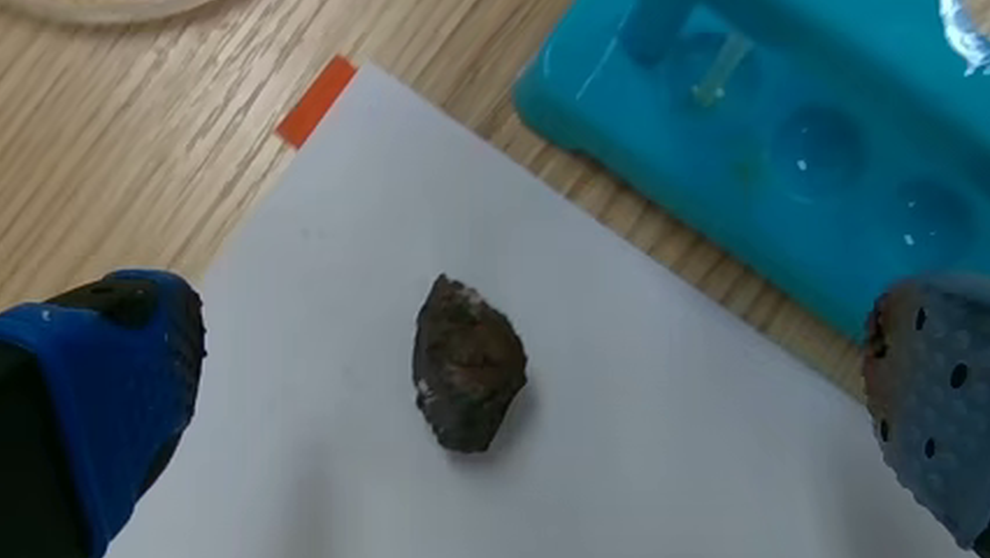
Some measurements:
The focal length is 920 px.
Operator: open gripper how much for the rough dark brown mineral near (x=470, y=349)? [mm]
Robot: 18
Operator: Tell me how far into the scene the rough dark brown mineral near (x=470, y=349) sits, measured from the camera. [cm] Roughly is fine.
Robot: 14
